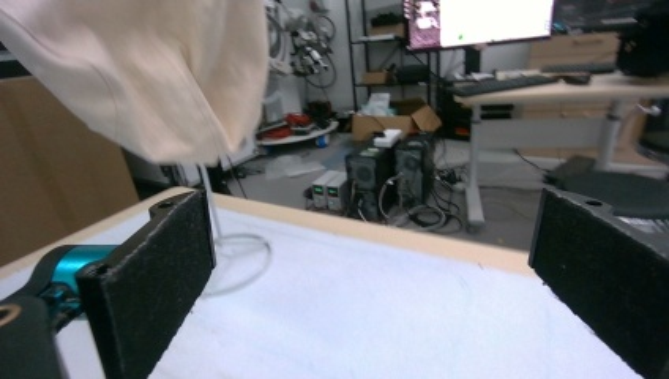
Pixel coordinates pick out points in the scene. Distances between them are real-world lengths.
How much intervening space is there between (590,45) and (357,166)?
1623 millimetres

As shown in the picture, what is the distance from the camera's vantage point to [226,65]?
302mm

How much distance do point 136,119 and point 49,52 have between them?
6.4 centimetres

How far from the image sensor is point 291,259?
0.46m

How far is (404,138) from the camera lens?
6.387 ft

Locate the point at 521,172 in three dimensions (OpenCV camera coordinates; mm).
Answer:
(1213, -103, 2217)

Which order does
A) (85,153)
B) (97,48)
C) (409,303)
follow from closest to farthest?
(97,48), (409,303), (85,153)

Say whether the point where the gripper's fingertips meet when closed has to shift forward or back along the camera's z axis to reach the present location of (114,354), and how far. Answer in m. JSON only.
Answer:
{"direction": "back", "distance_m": 0.056}

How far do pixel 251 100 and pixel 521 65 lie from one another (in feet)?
9.71

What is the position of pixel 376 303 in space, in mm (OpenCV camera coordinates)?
(45, 125, 372)

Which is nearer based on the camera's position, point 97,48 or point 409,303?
point 97,48

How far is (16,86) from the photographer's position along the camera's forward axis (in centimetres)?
115.5

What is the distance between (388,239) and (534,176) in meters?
2.02

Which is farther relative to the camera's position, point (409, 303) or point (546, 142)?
point (546, 142)

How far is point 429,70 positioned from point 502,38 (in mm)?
1447

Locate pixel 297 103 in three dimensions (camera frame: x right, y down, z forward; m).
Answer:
(-0.365, -0.838, 3.369)

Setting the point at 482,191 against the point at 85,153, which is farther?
the point at 482,191

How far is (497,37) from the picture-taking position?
1.53 meters

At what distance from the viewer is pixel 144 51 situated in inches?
10.30

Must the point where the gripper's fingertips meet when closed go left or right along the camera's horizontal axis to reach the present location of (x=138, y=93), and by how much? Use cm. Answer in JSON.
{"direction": "left", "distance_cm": 16.3}

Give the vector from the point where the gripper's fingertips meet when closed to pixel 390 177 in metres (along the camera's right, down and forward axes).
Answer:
(0.289, -0.066, 1.722)

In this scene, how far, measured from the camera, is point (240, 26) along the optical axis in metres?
0.29

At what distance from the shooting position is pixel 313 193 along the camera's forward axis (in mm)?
1992

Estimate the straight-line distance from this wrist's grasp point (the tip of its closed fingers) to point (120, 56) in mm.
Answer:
246

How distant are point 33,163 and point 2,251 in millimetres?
312

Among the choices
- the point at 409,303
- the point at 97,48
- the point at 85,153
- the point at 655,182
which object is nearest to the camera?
the point at 97,48

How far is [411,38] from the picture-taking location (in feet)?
5.46
